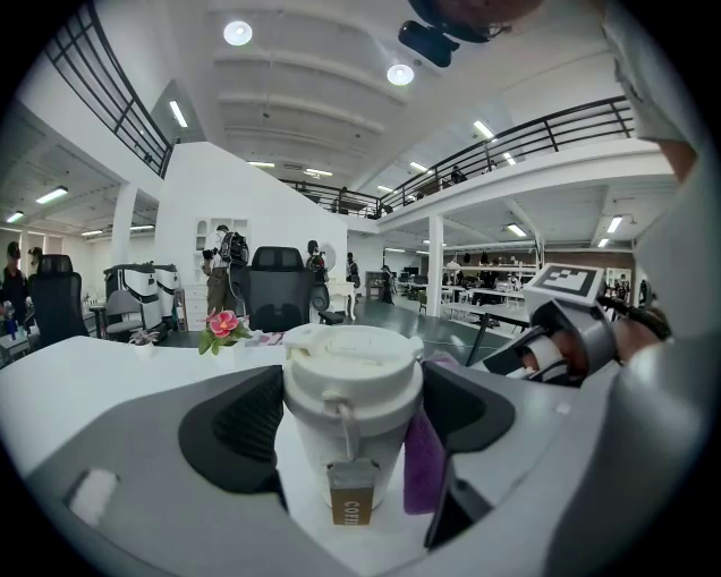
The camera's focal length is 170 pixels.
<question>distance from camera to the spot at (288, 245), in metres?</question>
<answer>3.035 m</answer>
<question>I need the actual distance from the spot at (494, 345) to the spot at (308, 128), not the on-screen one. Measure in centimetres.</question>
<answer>774.2 cm</answer>
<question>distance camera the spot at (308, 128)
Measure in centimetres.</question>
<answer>437.6 cm</answer>
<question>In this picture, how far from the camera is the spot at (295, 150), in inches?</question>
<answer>205.7 in</answer>
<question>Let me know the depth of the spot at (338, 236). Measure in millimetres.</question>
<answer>3615 mm</answer>
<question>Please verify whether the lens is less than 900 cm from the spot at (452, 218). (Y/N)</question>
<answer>Y</answer>
